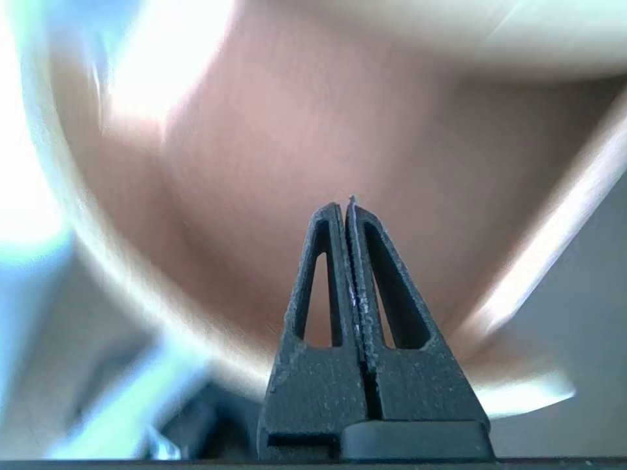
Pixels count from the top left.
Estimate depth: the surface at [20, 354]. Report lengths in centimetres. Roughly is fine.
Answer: It's 88 cm away.
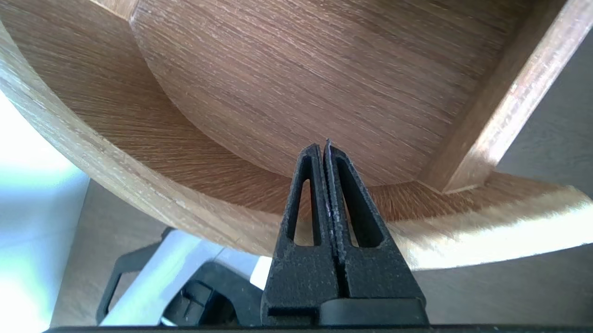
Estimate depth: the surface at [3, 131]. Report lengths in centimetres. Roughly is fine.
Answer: It's 56 cm away.
